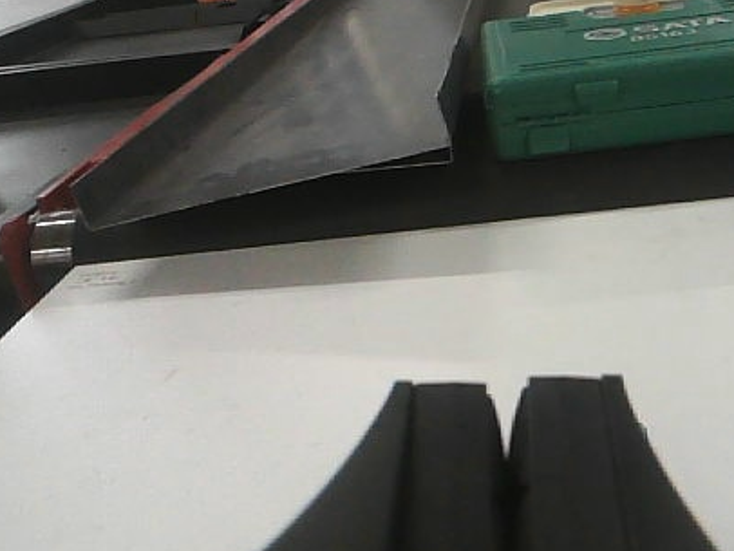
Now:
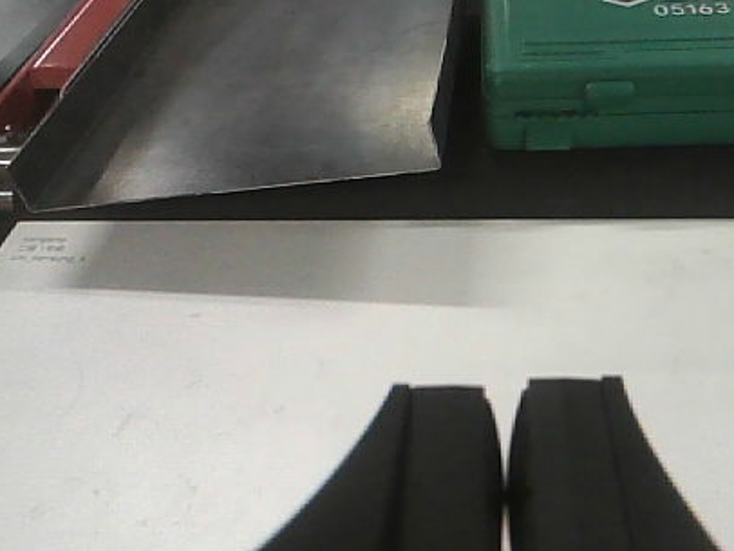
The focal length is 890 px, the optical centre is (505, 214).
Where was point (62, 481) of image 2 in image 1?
[113, 415]
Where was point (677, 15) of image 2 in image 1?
[651, 39]
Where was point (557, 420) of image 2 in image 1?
on the gripper
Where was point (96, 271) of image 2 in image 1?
[145, 287]
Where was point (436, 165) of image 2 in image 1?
[447, 142]
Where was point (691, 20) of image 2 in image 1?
[664, 40]
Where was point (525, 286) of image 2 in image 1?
[537, 256]
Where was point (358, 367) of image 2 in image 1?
[386, 319]
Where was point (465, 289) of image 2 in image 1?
[482, 264]
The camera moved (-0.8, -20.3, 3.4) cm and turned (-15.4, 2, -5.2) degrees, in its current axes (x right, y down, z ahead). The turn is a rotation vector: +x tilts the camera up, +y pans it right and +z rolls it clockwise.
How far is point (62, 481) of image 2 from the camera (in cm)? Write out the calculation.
Match in image 1: (113, 415)
Lens distortion: small
With the camera's turn undone = (113, 415) rotated by (15.4, -2, 5.2) degrees = (77, 137)
Parallax in y = 137 − 481 = -344 px
Pixels from centre = 137 − 214 = -77 px
Depth = (focal length × move down − pixels from centre × move ahead) / parallax = (890 × (-20.3) − (-77) × 3.4) / (-344) = (-18067 − (-261.8)) / (-344) = -17805.2 / (-344) = 51.8 cm
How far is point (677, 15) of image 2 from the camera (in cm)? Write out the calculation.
Match in image 1: (651, 39)
Lens distortion: small
With the camera's turn undone = (651, 39) rotated by (15.4, -2, 5.2) degrees = (659, -213)
Parallax in y = -213 − 15 = -228 px
Pixels from centre = -213 − 214 = -427 px
Depth = (focal length × move down − pixels from centre × move ahead) / parallax = (890 × (-20.3) − (-427) × 3.4) / (-228) = (-18067 − (-1451.8)) / (-228) = -16615.2 / (-228) = 72.9 cm
